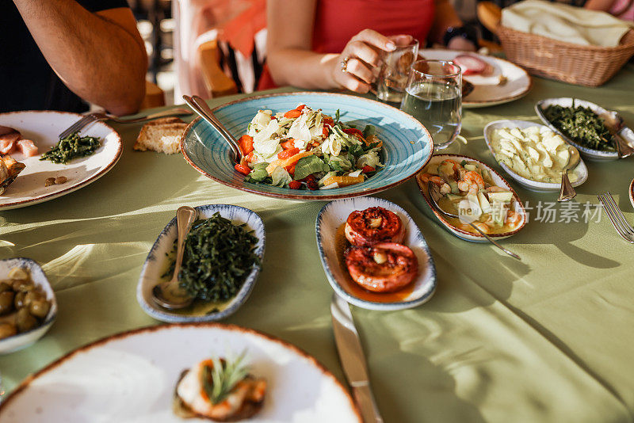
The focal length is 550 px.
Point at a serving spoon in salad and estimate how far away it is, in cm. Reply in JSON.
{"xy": [172, 286], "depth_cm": 51.8}
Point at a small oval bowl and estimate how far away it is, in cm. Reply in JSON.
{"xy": [166, 245], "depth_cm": 56.4}
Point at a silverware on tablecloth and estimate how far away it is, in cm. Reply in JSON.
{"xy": [118, 120], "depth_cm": 81.4}
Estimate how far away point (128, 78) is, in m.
0.898
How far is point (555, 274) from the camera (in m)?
0.584
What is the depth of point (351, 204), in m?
0.625
